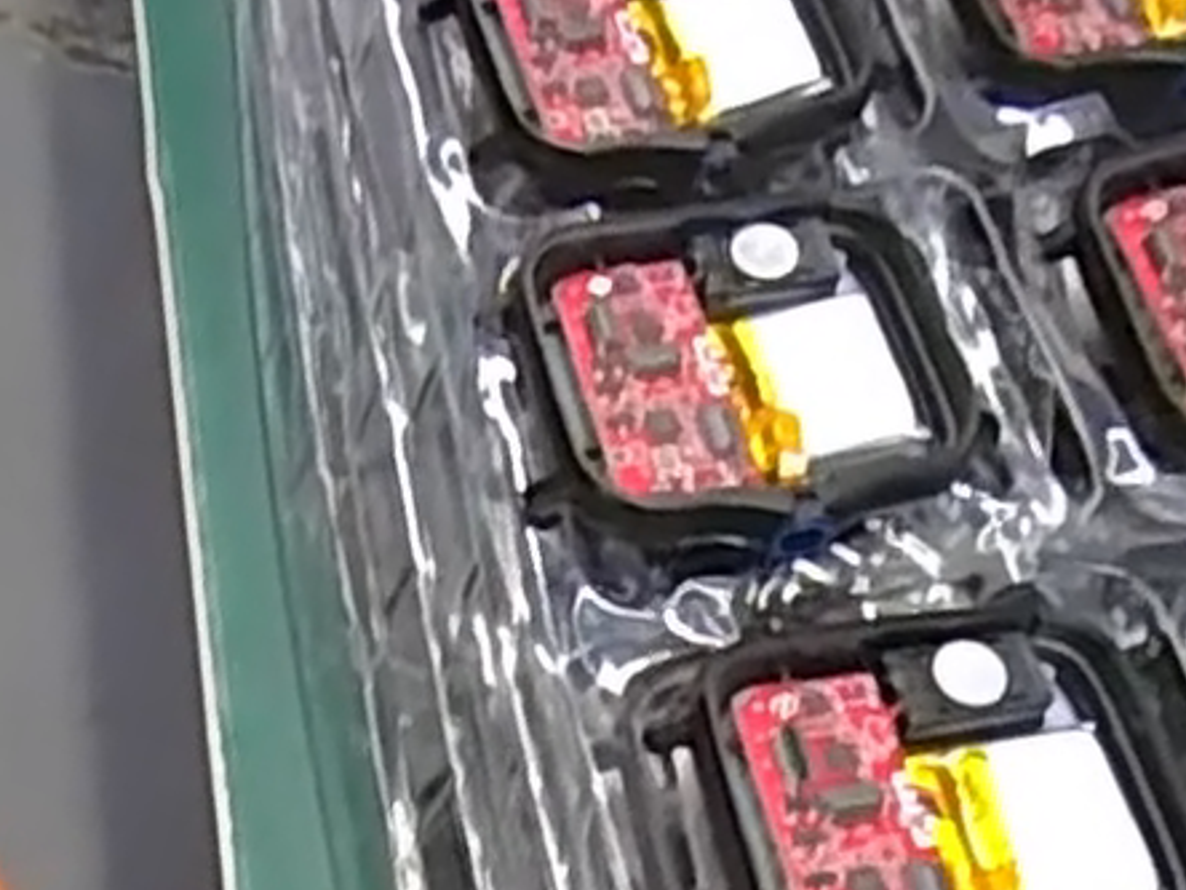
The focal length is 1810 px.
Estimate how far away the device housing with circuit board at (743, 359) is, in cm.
18.5
